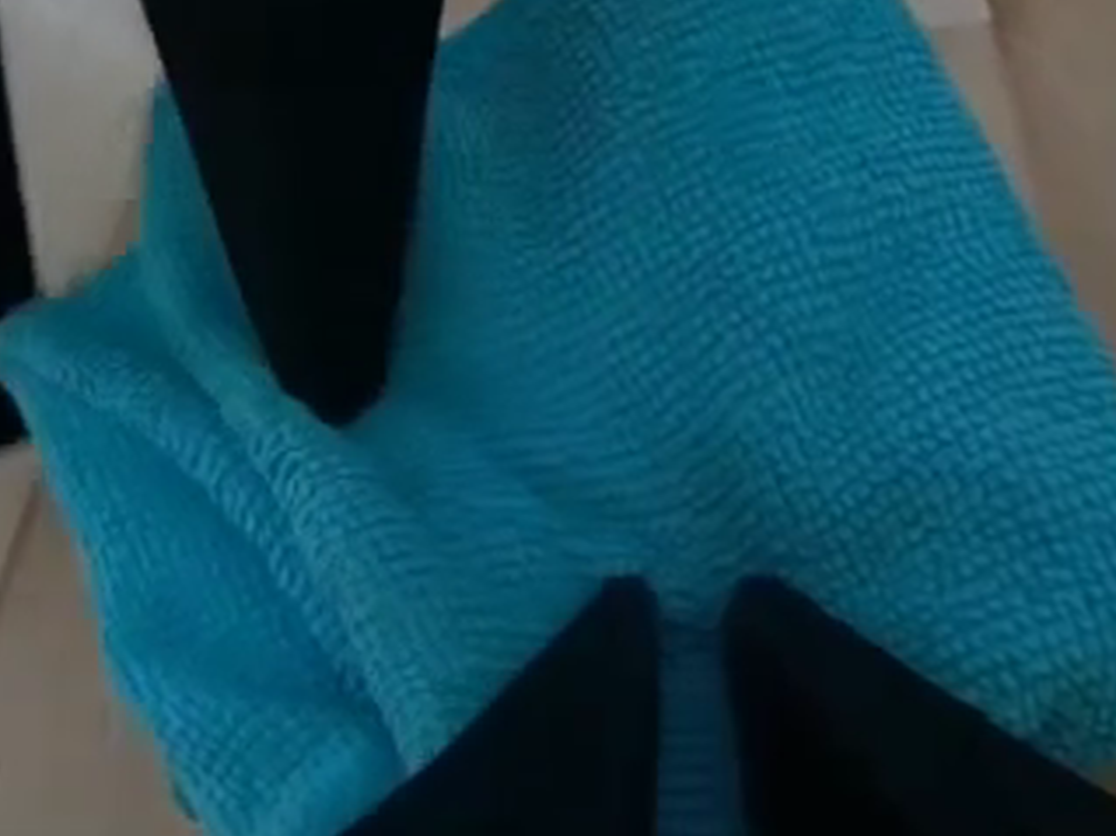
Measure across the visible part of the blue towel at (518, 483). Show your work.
Physical span ≈ 10.5 cm
Endpoints: (109, 667), (1044, 247)
Span in the image = √((1044 - 109)² + (667 - 247)²) = 1025 px
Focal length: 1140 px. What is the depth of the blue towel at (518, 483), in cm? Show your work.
Distance from the camera = focal length × physical span / span in the image = 1140 × 10.5 / 1025 = 11.7 cm
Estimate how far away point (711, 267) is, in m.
0.121
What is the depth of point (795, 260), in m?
0.120
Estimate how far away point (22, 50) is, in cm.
21.1
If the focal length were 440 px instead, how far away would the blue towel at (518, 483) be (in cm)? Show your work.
Distance from the camera = focal length × physical span / span in the image = 440 × 10.5 / 1025 = 4.5 cm
